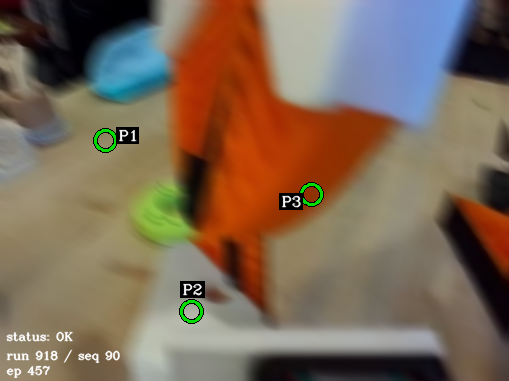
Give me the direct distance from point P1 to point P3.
518 millimeters
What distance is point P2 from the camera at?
118 millimeters
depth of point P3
102 millimeters
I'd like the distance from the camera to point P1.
561 millimeters
